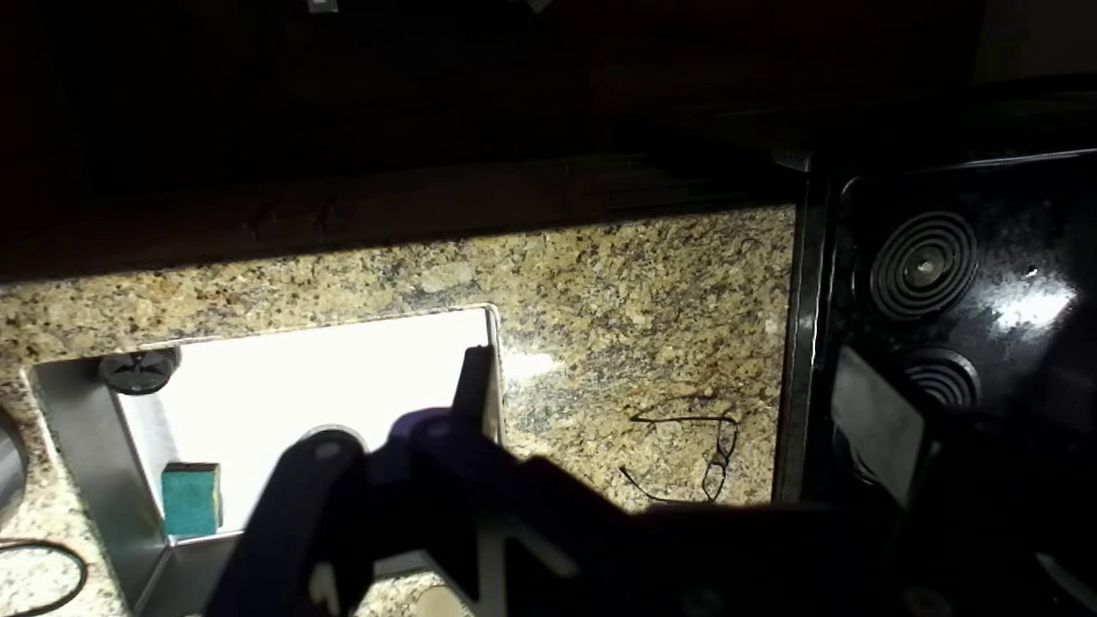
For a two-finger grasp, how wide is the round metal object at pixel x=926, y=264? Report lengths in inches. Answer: 6.1
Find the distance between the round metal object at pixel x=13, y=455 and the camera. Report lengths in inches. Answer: 26.4
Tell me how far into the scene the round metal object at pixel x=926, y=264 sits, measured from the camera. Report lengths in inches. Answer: 32.6
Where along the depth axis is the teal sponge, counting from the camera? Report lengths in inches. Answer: 36.6
